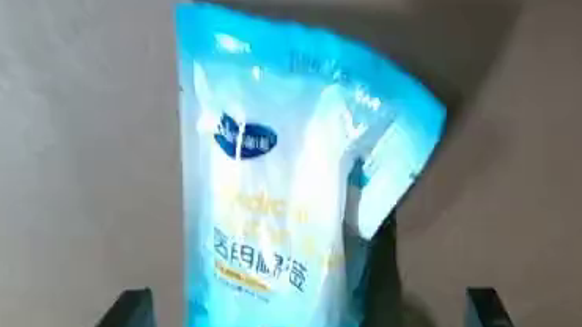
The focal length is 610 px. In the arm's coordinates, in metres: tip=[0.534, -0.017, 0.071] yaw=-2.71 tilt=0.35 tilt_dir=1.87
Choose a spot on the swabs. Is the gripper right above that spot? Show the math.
Swabs: at (293, 211)
Going straight down, the gripper lands at: (329, 183)
Gap right in the image ≈ -0.013 m
Gap up in the image ≈ -0.014 m
Image right, in the arm's axes = (cos(yaw), sin(yaw)) = (cos(-2.71), sin(-2.71)) = (-0.908, -0.418)
Image up, in the arm's axes = (-sin(yaw), cos(yaw)) = (0.418, -0.908)
Move = gap right * image right + gap up * image up = -0.013 * (-0.908, -0.418) + (-0.014) * (0.418, -0.908) = (0.006, 0.018) m
Goal = tip + move = (0.534, -0.017) + (0.006, 0.018) = (0.540, 0.001) m
Distance to move = sqrt(0.006^2 + 0.018^2) = 0.019 m
Lined up (within 0.02 m)? 0.019 < 0.02, so yes
